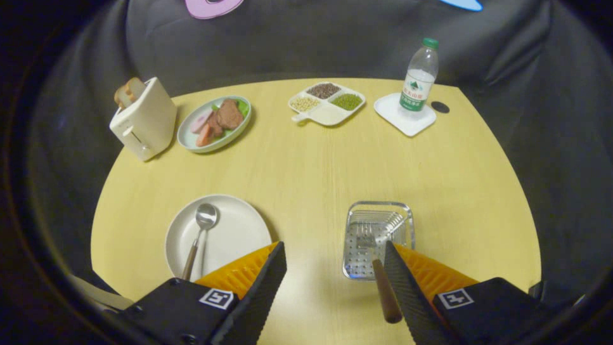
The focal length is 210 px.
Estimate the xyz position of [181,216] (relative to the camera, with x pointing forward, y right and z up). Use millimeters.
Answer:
(337, -242, -94)

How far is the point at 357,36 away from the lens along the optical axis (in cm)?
49.4

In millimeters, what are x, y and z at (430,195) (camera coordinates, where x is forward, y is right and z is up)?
(324, 221, -49)

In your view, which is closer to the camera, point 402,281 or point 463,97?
point 402,281

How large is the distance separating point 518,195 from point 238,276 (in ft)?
1.738

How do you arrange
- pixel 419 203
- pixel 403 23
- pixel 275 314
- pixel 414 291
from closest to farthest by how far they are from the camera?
pixel 414 291 < pixel 275 314 < pixel 419 203 < pixel 403 23

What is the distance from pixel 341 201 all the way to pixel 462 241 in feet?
0.763

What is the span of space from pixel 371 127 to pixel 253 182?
0.947 feet

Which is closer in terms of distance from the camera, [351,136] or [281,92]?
[351,136]

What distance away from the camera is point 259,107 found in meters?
0.541

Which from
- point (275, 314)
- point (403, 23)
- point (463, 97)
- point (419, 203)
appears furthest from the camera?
point (463, 97)

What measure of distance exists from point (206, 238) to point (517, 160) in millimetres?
940

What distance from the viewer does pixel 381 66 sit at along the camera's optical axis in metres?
0.572

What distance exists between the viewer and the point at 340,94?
0.510 meters

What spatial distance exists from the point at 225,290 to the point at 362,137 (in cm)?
40.9

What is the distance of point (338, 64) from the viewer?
0.601 metres

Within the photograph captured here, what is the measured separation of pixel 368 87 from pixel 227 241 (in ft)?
1.871

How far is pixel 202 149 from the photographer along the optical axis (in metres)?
0.438

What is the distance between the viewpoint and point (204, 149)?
1.438ft

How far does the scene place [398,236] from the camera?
273 millimetres

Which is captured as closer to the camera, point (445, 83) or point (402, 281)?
point (402, 281)

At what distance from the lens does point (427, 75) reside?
31.4 cm

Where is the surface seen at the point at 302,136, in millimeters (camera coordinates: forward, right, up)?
(449, -10, 89)
